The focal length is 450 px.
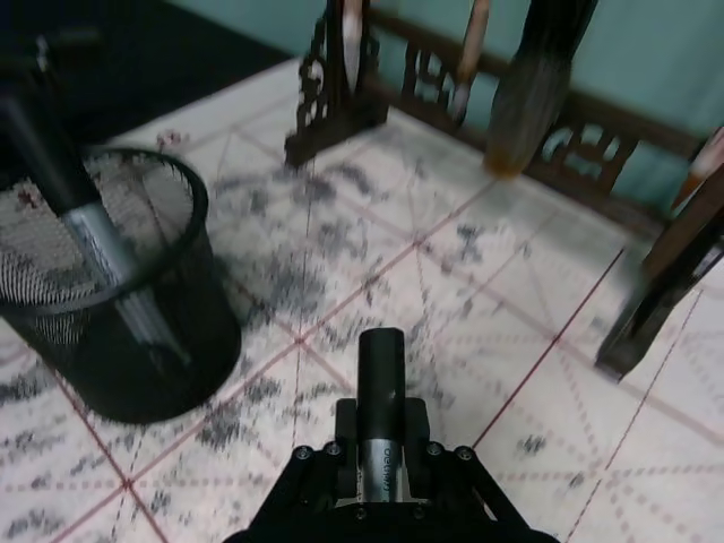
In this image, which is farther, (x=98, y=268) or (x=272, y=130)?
(x=272, y=130)

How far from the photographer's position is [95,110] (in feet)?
1.245

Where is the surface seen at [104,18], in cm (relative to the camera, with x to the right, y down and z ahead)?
(-29.1, -29.0, 50.5)

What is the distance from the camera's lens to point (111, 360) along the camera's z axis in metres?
0.163

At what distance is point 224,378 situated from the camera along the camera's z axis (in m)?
0.219

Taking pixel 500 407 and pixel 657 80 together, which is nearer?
pixel 500 407

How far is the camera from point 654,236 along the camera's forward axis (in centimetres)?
21.7

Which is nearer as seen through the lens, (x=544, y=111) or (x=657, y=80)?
(x=544, y=111)

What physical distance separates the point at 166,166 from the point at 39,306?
2.94 inches

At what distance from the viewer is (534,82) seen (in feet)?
0.632

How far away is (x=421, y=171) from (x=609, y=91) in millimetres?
136

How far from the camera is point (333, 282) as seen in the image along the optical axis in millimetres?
261

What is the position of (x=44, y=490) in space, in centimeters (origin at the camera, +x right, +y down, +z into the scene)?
(-13.2, 9.2, 18.5)

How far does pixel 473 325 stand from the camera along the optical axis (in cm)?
24.5

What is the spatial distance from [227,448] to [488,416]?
0.121 meters

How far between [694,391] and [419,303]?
0.144 metres

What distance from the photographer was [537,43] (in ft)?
0.609

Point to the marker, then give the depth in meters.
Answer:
[380,391], 0.160 meters
